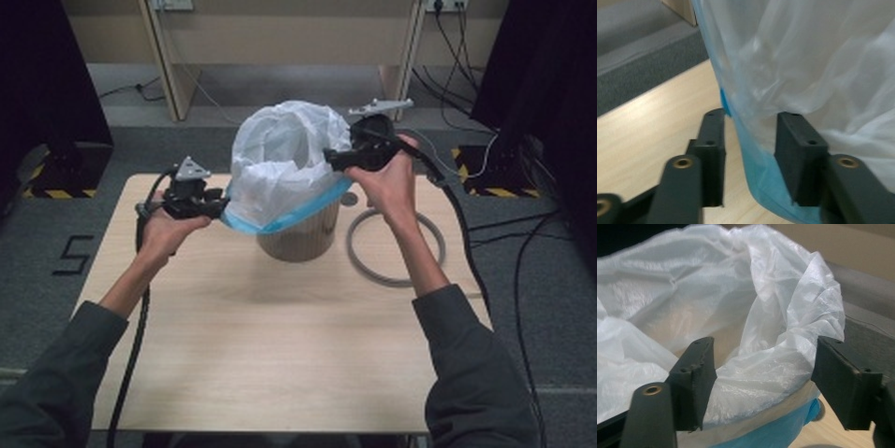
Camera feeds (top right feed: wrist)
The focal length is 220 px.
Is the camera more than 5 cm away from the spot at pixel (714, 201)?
yes
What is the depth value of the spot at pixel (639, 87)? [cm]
roughly 123.6 cm
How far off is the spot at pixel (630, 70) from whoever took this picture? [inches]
roughly 52.3 in
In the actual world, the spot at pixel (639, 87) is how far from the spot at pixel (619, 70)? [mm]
roughly 229 mm
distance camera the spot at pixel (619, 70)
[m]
roughly 1.329 m
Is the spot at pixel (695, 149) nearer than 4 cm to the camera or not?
no
